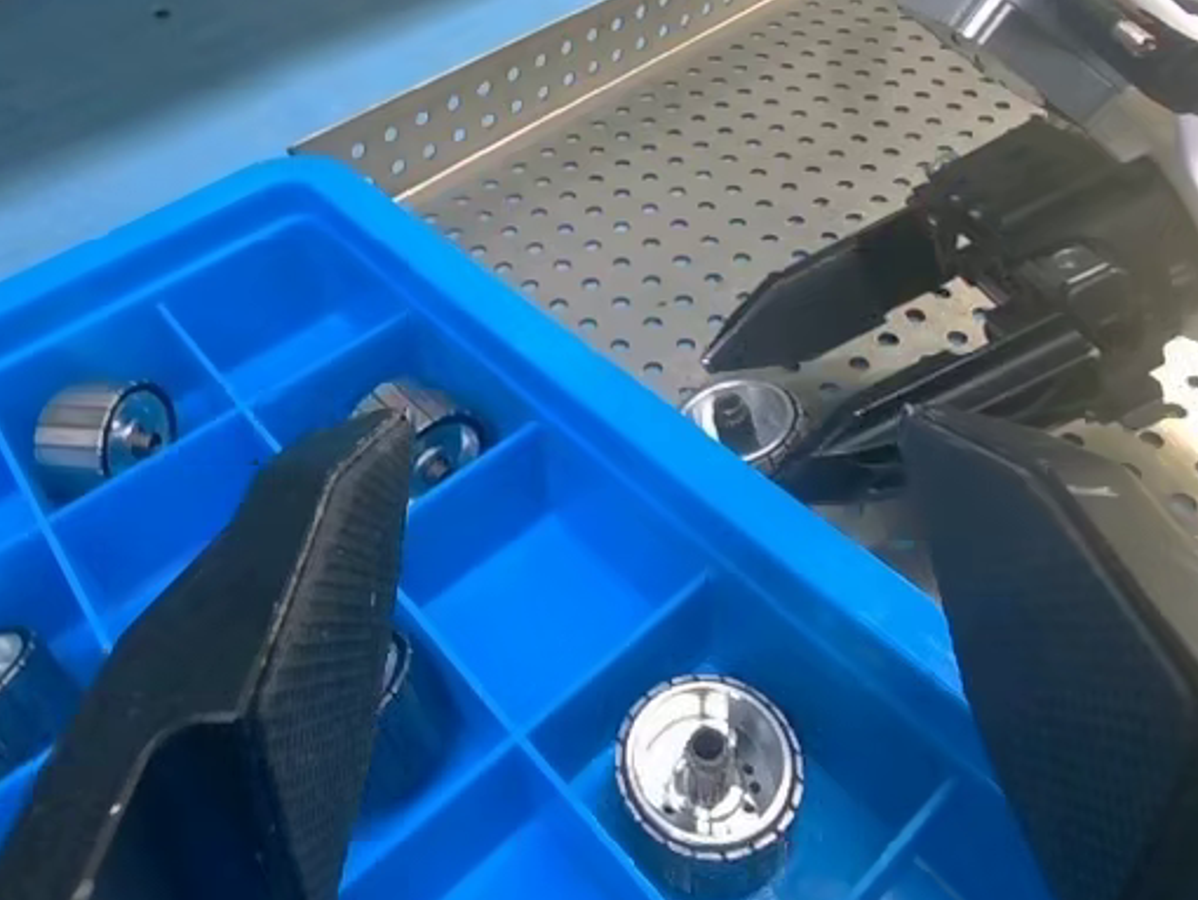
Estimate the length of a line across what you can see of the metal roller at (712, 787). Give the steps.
Actual size ≈ 3.3 cm
Edge pixels: (618, 787), (802, 787)
Apparent size = 802 - 618 = 184 px
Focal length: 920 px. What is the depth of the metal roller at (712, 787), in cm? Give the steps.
Depth = focal length · actual size / apparent size = 920 · 3.3 / 184 = 16.5 cm
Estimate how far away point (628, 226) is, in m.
0.338
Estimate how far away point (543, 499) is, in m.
0.231
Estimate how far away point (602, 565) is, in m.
0.224
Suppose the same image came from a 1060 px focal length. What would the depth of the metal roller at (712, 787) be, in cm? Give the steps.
Depth = focal length · actual size / apparent size = 1060 · 3.3 / 184 = 19.0 cm
